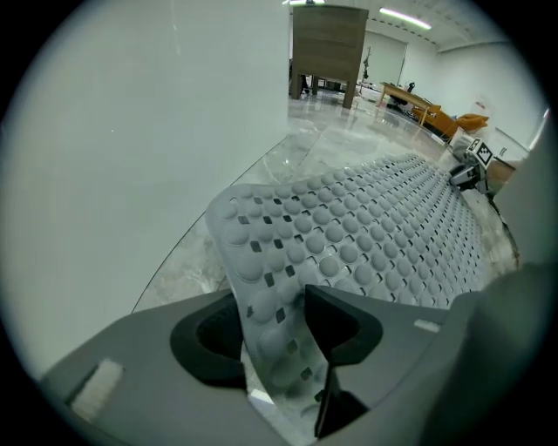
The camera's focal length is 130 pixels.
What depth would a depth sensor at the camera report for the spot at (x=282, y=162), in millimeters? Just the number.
243
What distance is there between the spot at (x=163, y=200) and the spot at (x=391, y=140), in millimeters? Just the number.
698
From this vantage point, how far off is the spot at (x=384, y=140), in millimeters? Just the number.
362
